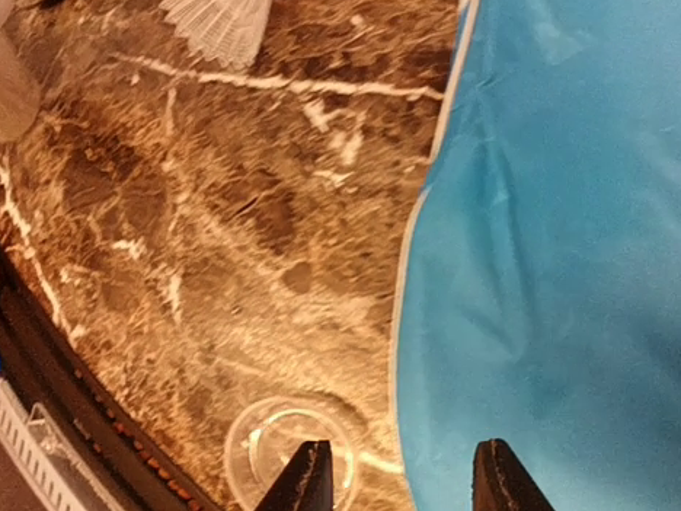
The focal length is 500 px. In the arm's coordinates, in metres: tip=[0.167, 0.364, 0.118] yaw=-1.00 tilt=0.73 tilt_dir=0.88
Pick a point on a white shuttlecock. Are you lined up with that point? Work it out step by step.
White shuttlecock: at (218, 5)
Spot straight below the gripper: (470, 401)
Error right in the picture ~ -0.116 m
Error up in the picture ~ 0.186 m
Picture right, in the arm's axes = (cos(yaw), sin(yaw)) = (cos(-1.00), sin(-1.00)) = (0.540, -0.841)
Picture up, in the arm's axes = (-sin(yaw), cos(yaw)) = (0.841, 0.540)
Move = error right * picture right + error up * picture up = -0.116 * (0.540, -0.841) + 0.186 * (0.841, 0.540) = (0.094, 0.198) m
Goal = tip + move = (0.167, 0.364) + (0.094, 0.198) = (0.261, 0.562) m
Distance to move = sqrt(0.094**2 + 0.198**2) = 0.219 m
Lined up (within 0.02 m)? 0.219 >= 0.02, so no
